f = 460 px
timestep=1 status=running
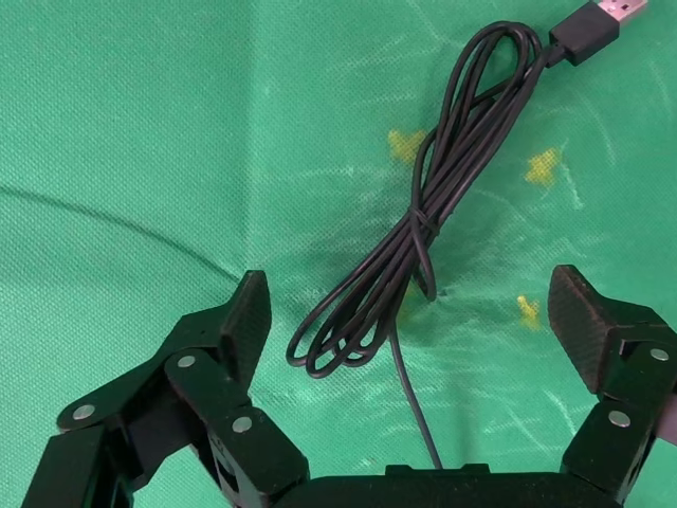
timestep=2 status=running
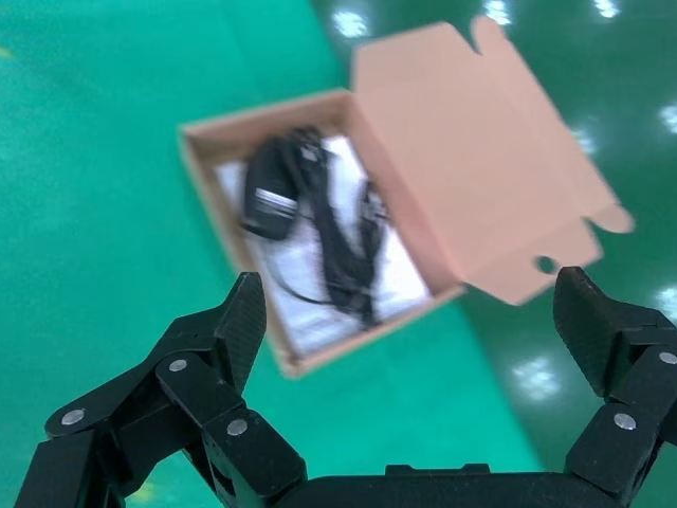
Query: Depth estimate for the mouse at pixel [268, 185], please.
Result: The mouse at pixel [268, 185] lies at roughly 451mm from the camera.
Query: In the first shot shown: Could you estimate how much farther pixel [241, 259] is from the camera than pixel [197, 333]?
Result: Measured from the camera, pixel [241, 259] sits behind pixel [197, 333] by 60mm.
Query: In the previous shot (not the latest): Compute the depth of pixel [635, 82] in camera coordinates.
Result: Along the camera's viewing axis, pixel [635, 82] is 176mm out.
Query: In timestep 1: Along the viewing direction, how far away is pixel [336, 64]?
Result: The range from the camera to pixel [336, 64] is 167mm.
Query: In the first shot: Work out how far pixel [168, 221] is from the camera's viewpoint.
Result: Measured from the camera, pixel [168, 221] is 171mm away.
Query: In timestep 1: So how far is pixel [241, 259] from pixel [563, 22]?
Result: Taking depth into account, pixel [241, 259] and pixel [563, 22] are 143mm apart.
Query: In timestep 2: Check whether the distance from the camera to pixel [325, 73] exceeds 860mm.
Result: No
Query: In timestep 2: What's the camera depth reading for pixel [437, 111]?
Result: Judging by eye, pixel [437, 111] is 496mm from the camera.
